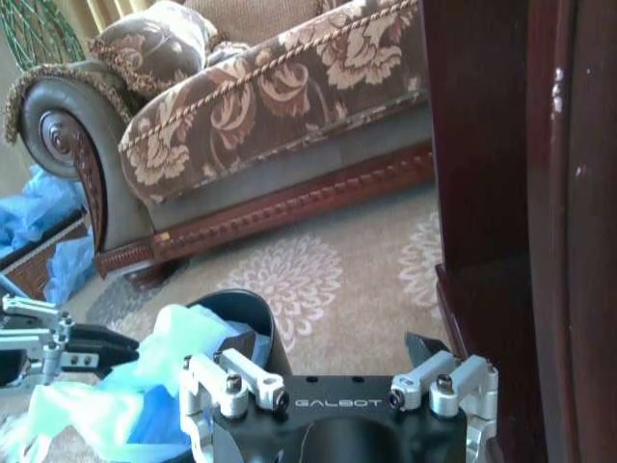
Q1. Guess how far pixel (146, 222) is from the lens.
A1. 1.061 m.

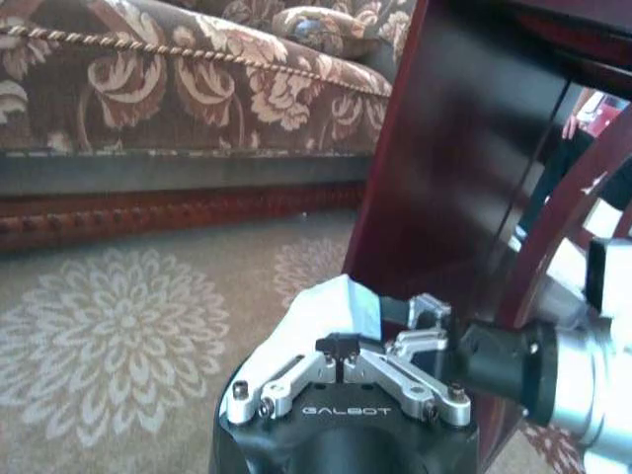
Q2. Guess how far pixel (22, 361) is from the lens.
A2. 0.596 m.

